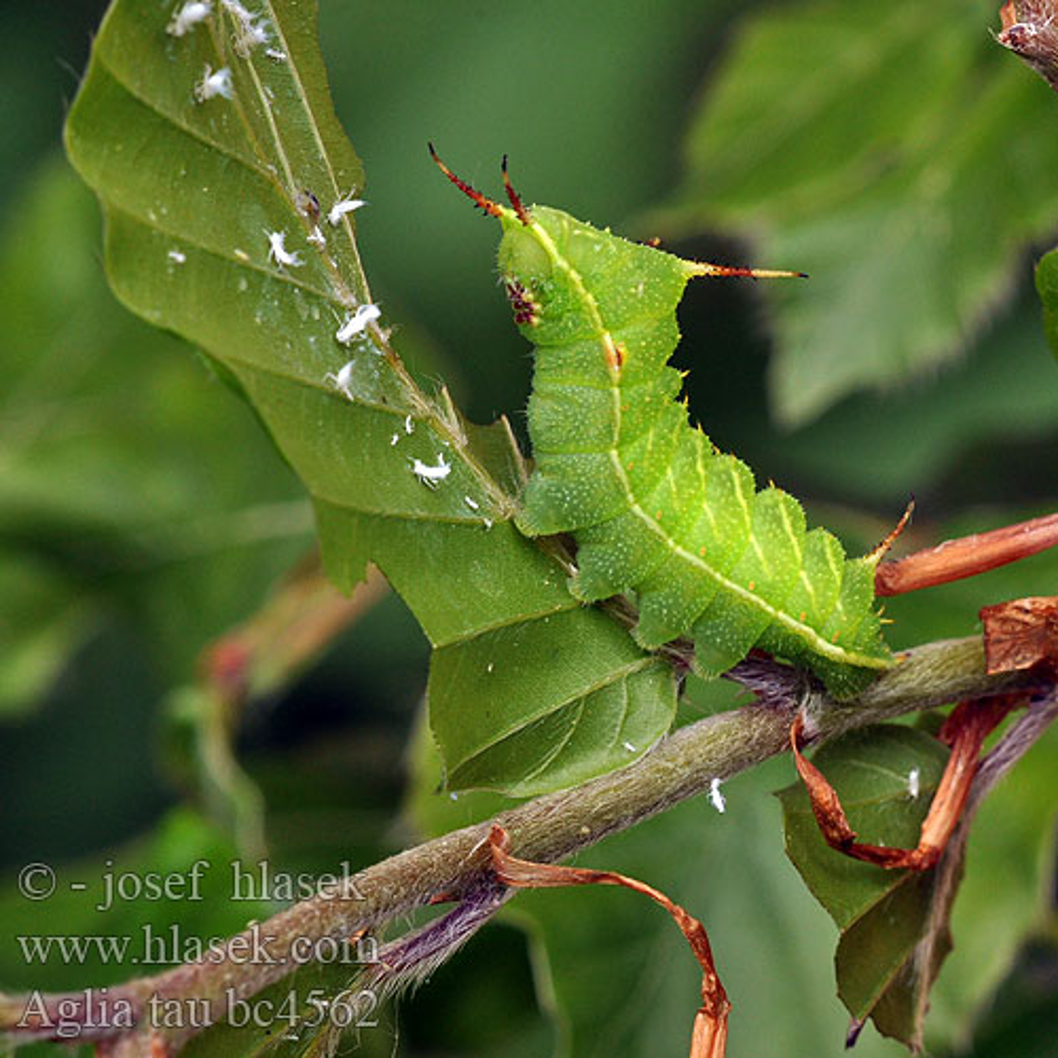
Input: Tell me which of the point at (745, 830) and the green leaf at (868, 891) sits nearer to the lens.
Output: The green leaf at (868, 891).
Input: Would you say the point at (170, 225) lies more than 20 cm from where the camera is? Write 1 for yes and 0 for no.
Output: 0
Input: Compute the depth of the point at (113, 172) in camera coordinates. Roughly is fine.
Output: I'd estimate 9 cm.
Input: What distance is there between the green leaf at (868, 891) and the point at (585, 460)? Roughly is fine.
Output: Looks like 2 cm.
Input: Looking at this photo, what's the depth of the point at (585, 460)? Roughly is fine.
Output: About 10 cm from the camera.
